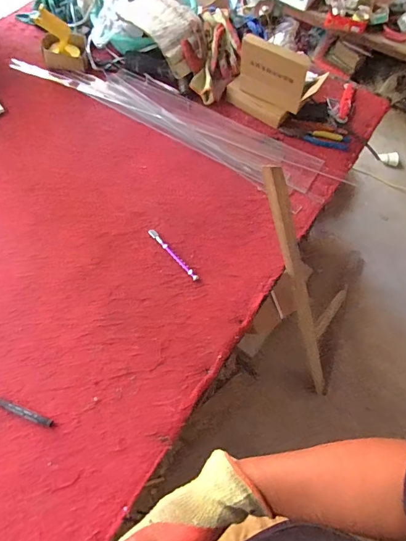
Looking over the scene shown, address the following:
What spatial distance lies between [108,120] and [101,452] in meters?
0.822

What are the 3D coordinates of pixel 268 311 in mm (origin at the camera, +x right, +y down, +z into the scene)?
(258, 161, 1481)

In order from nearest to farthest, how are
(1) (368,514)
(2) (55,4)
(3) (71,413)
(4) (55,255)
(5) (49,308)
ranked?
(1) (368,514), (3) (71,413), (5) (49,308), (4) (55,255), (2) (55,4)

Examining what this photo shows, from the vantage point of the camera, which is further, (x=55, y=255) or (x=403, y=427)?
(x=403, y=427)

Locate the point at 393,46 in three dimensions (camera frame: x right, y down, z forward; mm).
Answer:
(1145, -1346, 2262)

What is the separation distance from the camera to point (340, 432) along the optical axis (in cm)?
148.4

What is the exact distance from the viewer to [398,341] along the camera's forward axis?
66.83 inches

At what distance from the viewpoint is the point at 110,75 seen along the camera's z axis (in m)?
1.136

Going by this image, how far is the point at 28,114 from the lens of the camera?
103.5cm

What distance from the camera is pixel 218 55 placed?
1.071 meters

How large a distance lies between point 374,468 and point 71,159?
3.023ft

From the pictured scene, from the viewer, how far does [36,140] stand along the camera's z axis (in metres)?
1.003

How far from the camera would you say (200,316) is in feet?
2.577

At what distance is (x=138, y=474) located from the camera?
64.9cm

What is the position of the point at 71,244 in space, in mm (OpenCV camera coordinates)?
(-301, -59, 853)

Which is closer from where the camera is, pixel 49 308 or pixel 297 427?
pixel 49 308

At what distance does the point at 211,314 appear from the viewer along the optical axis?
2.573ft

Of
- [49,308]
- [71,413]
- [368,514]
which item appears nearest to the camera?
[368,514]

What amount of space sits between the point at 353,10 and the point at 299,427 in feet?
7.754

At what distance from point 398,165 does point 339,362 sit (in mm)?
1235

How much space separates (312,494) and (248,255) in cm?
51.4

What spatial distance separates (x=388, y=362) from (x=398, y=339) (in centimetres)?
12.1

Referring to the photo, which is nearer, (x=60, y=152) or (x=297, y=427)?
(x=60, y=152)
